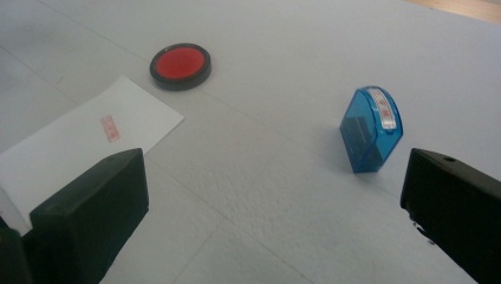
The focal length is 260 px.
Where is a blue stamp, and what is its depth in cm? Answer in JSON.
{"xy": [372, 128], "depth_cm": 18.2}
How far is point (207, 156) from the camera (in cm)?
23.3
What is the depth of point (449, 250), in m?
0.07
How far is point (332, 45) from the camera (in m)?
0.31
